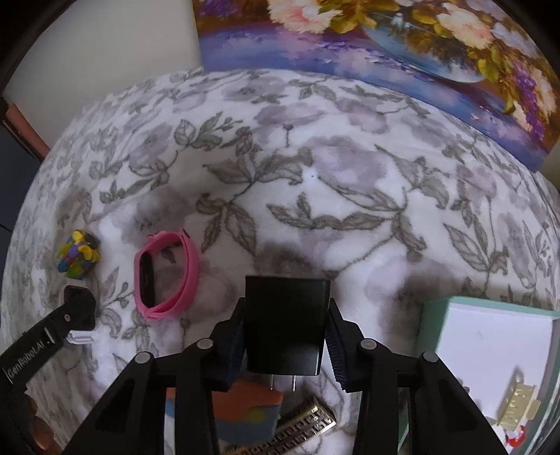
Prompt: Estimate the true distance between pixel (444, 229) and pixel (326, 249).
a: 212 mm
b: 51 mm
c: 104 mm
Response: c

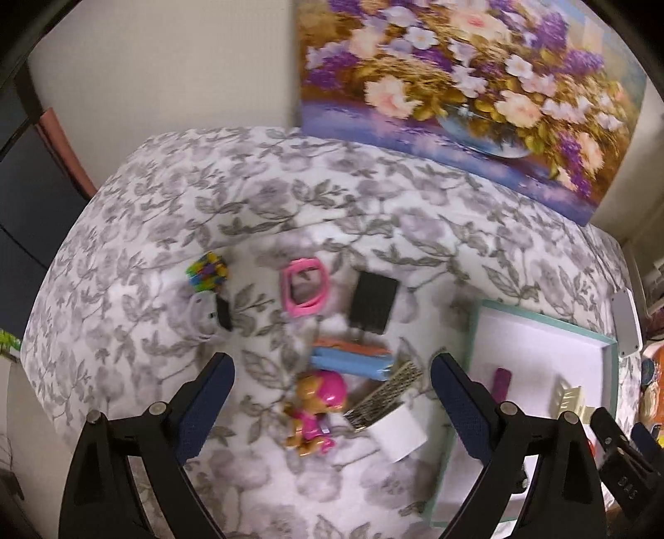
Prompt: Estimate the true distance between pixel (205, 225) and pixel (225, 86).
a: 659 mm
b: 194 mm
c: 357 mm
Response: c

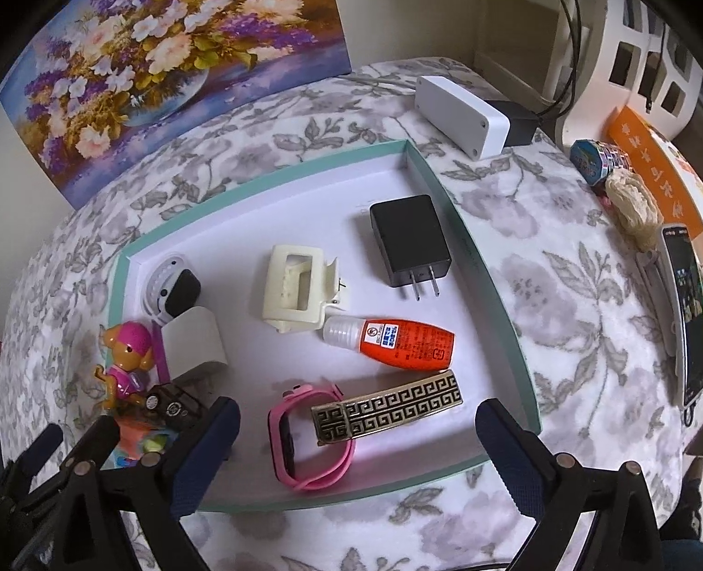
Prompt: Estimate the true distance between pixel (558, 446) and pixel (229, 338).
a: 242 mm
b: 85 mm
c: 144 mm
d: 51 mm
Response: a

